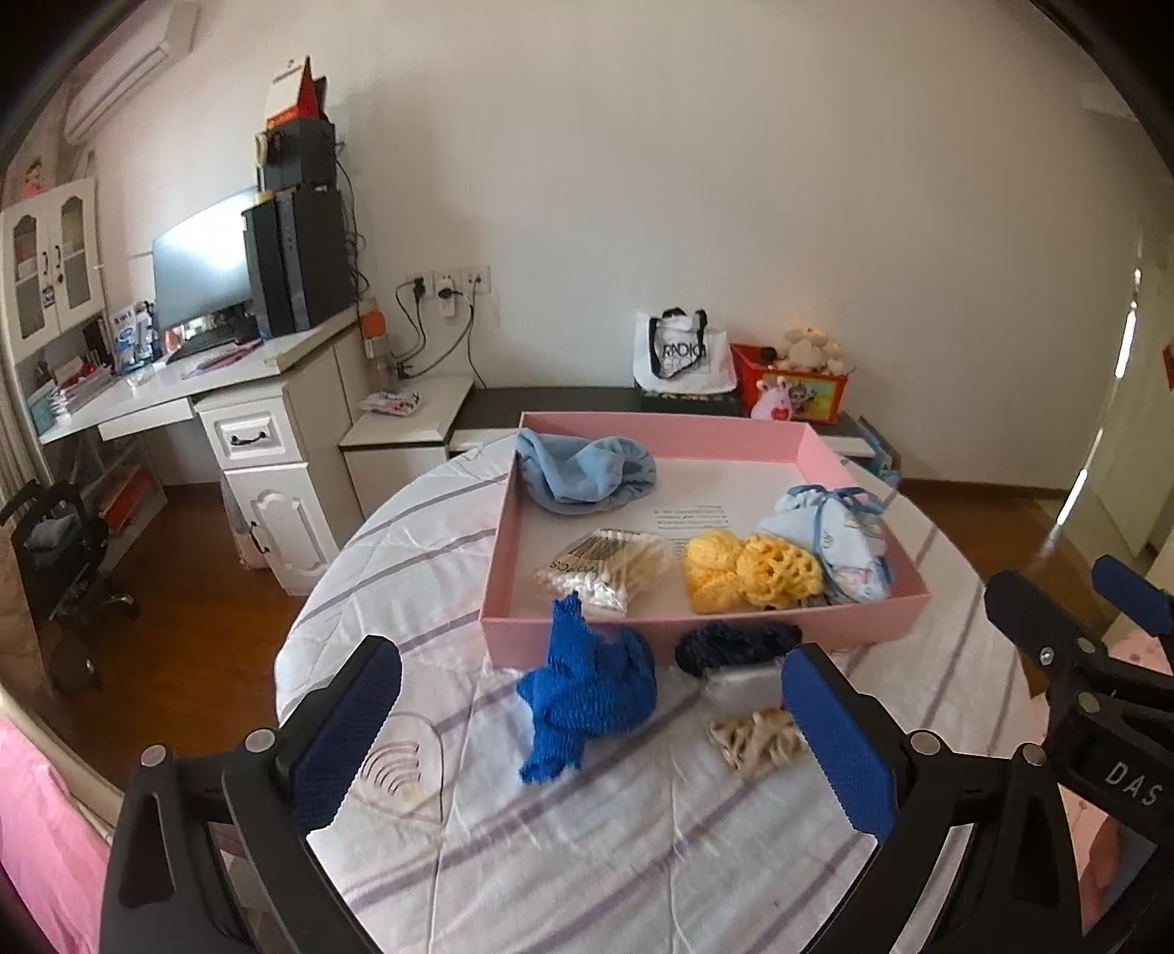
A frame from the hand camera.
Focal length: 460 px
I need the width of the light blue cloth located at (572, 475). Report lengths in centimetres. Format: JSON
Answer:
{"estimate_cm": 6.4}
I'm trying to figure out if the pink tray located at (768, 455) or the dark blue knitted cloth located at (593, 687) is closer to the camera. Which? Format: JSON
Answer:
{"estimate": "dark blue knitted cloth"}
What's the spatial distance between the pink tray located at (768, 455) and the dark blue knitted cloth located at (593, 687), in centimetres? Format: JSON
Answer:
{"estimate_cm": 34.7}
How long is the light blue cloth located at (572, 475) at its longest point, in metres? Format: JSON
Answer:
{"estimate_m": 0.121}
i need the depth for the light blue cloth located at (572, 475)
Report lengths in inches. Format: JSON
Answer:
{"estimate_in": 14.8}
